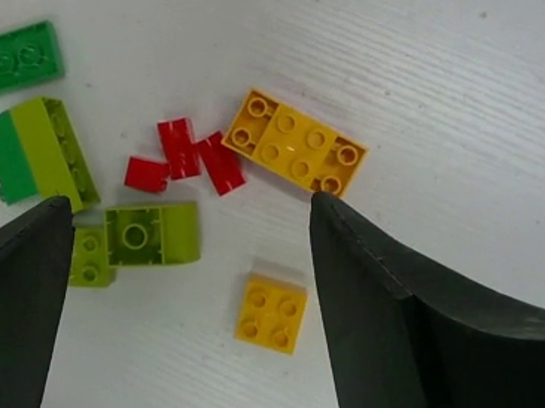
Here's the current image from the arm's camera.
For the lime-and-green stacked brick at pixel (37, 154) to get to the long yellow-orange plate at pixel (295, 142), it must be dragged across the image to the right.
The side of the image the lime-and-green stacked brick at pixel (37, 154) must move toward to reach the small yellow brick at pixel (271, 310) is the right.
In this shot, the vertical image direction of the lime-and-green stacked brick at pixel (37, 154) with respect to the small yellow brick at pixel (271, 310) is up.
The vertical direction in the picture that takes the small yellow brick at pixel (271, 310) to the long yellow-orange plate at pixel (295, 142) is up.
